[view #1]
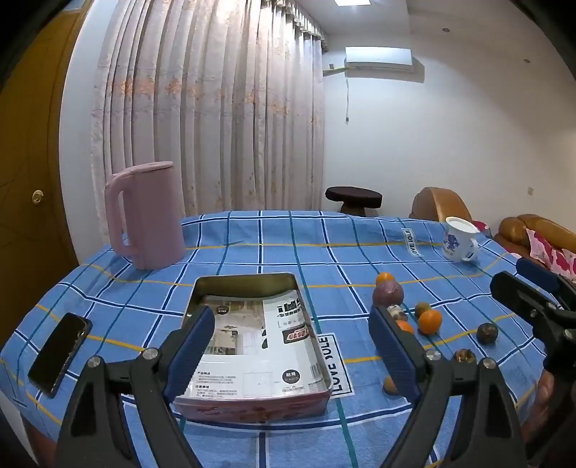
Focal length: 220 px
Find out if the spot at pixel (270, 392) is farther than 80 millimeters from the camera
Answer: Yes
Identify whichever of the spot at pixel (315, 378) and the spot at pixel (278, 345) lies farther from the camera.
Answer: The spot at pixel (278, 345)
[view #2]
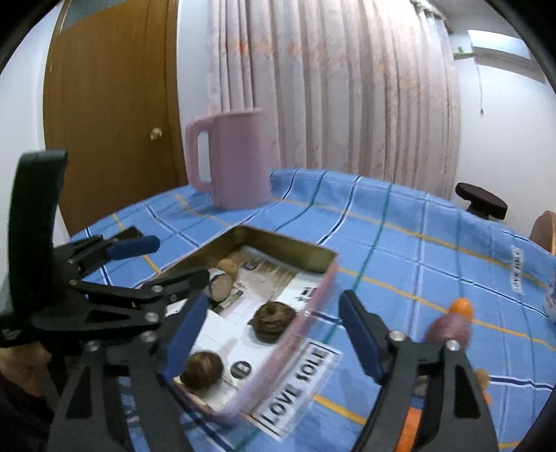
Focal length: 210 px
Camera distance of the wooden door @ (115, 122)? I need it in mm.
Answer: 703 millimeters
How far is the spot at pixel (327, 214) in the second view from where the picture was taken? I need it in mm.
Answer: 407 millimeters
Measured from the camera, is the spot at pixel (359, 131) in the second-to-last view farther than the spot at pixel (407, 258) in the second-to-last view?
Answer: Yes
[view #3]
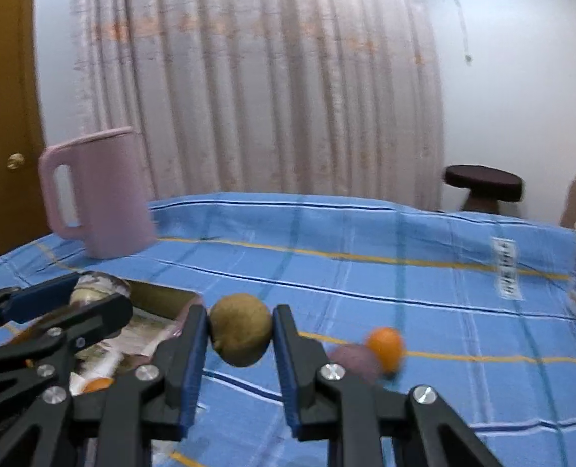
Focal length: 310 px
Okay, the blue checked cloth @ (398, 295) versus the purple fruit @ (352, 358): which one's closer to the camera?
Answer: The purple fruit
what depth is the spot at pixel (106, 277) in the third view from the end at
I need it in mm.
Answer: 331 millimeters
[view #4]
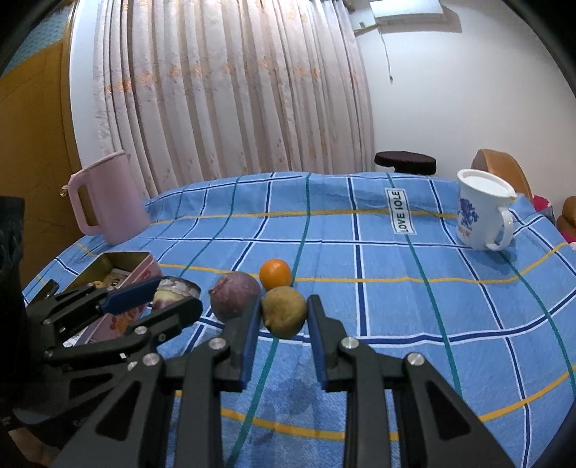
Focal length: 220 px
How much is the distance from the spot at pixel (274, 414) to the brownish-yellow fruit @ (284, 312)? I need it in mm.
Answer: 86 millimeters
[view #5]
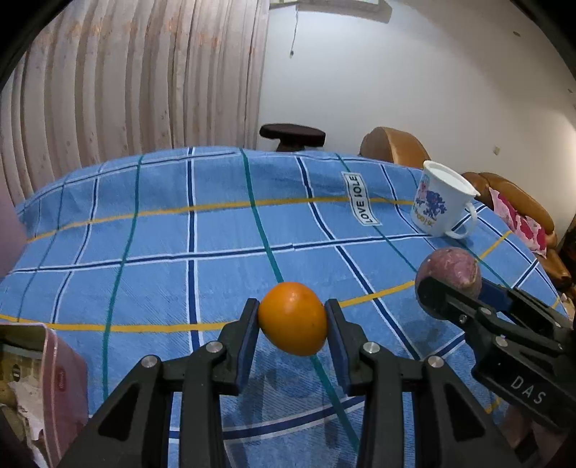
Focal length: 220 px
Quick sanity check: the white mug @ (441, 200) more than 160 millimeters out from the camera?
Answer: Yes
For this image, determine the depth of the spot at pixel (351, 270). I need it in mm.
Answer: 214 millimeters
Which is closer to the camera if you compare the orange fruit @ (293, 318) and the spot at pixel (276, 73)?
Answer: The orange fruit @ (293, 318)
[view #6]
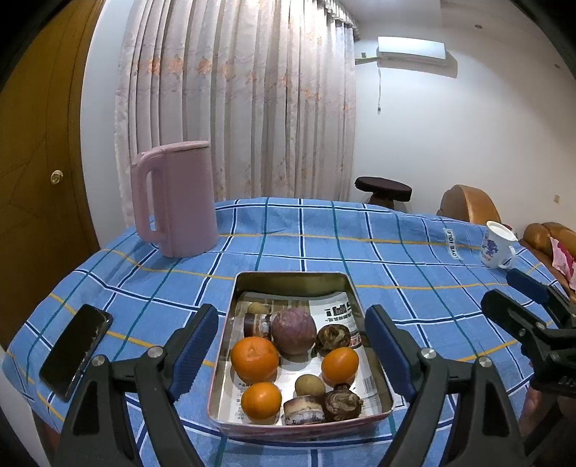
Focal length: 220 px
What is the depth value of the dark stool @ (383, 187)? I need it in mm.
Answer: 1982 millimeters
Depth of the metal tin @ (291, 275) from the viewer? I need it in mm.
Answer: 294 millimeters
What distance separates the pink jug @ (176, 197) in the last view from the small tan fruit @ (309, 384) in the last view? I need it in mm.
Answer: 353 millimeters
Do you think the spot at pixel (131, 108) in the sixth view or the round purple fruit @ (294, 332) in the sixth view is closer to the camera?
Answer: The round purple fruit @ (294, 332) in the sixth view
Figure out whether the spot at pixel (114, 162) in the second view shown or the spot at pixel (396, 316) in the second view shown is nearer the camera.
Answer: The spot at pixel (396, 316) in the second view shown
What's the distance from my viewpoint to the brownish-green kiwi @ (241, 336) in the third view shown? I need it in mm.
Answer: 105 millimeters
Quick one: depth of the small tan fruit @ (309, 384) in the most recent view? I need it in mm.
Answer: 173 millimeters
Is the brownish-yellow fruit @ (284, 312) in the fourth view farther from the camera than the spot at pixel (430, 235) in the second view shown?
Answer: No
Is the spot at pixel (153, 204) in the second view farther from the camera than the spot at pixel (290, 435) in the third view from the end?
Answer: Yes
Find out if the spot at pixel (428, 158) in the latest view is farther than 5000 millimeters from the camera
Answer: No
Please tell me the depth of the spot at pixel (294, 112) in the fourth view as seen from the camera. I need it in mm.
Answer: 1391 millimeters
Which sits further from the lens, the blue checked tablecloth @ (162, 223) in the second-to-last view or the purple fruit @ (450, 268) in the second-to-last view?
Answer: The blue checked tablecloth
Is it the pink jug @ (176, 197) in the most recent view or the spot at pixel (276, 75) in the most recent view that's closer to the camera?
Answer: The pink jug @ (176, 197) in the most recent view
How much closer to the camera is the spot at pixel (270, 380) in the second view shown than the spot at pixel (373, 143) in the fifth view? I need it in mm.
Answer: 1276 millimeters
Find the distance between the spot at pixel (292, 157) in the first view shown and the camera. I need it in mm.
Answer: 2094 millimeters
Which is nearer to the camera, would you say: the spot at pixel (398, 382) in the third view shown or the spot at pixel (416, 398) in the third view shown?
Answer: The spot at pixel (416, 398) in the third view shown
